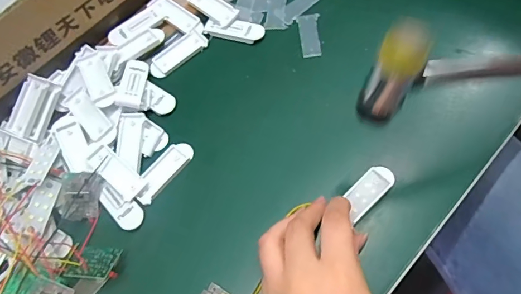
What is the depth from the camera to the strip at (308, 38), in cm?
38.3
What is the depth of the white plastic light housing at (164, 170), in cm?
33.4
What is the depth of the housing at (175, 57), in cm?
38.7
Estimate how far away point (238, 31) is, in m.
0.388
